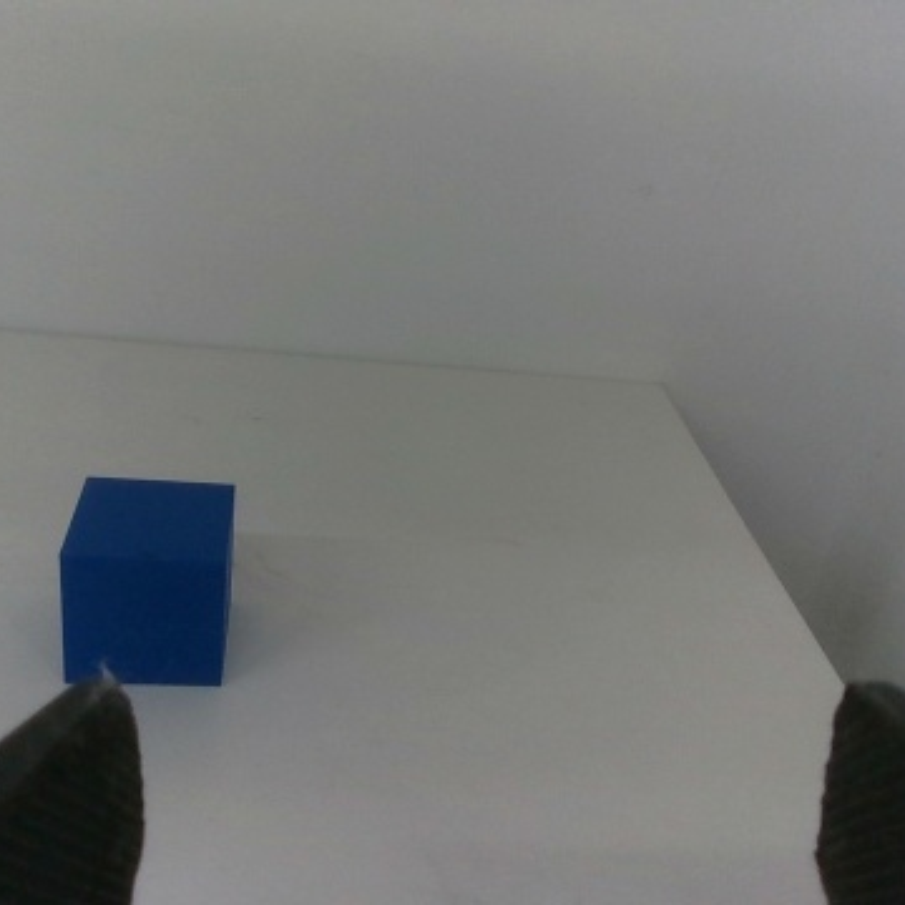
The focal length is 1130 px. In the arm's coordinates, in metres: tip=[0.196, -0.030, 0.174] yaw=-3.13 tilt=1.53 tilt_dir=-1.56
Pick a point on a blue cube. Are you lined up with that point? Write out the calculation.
Blue cube: pixel (149, 584)
Spot straight below the gripper: below the image
Gap right in the image: about -0.085 m
Gap up in the image: about 0.222 m
Image right, in the arm's axes = (cos(yaw), sin(yaw)) = (cos(-3.13), sin(-3.13)) = (-1.000, -0.012)
Image up, in the arm's axes = (-sin(yaw), cos(yaw)) = (0.012, -1.000)
Move = gap right * image right + gap up * image up = -0.085 * (-1.000, -0.012) + 0.222 * (0.012, -1.000) = (0.088, -0.221) m
Goal = tip + move = (0.196, -0.030) + (0.088, -0.221) = (0.284, -0.251) m
Distance to move = sqrt(0.088^2 + (-0.221)^2) = 0.238 m
Lined up (within 0.02 m)? 0.238 >= 0.02, so no
